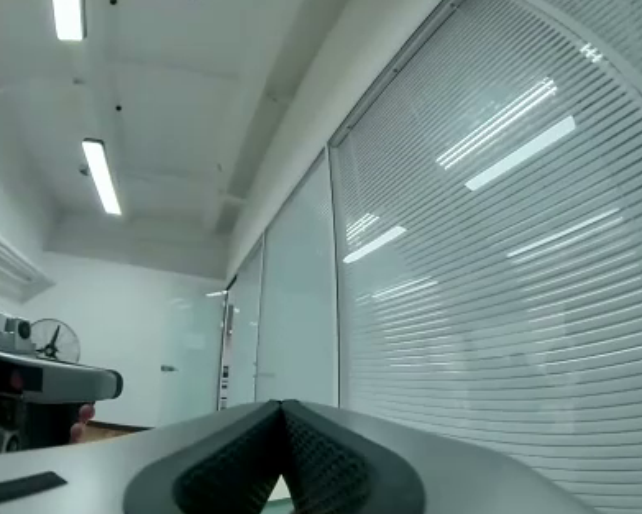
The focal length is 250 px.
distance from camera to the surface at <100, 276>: 105.4 inches
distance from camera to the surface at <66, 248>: 98.7 inches
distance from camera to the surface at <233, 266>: 127.0 inches
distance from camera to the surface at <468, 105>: 23.6 inches
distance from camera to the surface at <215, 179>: 111.4 inches
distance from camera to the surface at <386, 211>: 34.2 inches
